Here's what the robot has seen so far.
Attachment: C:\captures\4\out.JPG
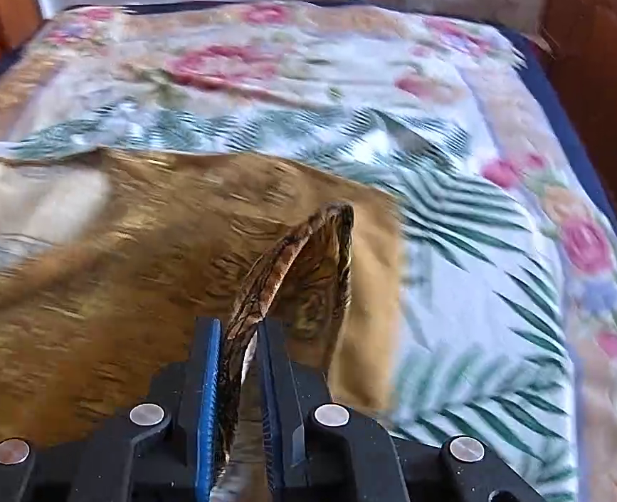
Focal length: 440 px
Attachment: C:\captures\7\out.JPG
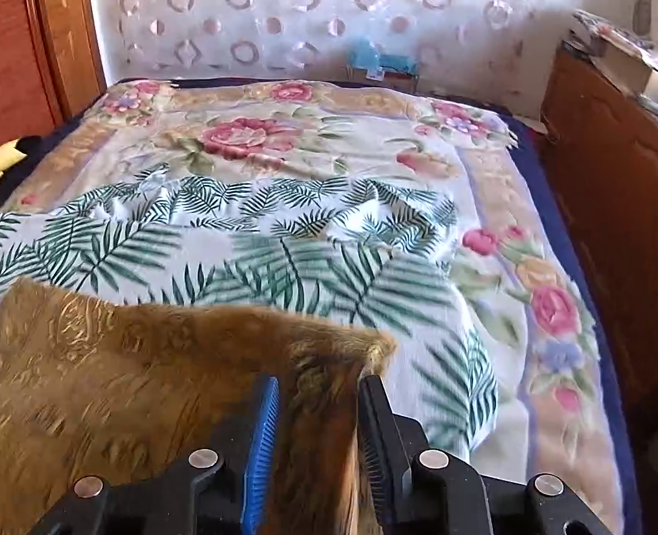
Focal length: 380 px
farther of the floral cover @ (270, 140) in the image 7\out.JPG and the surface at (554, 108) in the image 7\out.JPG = the surface at (554, 108) in the image 7\out.JPG
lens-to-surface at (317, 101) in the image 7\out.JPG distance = 105 cm
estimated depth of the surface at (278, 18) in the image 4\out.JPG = 109 cm
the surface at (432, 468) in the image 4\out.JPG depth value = 7 cm
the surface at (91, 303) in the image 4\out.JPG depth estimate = 21 cm
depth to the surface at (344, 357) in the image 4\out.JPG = 20 cm
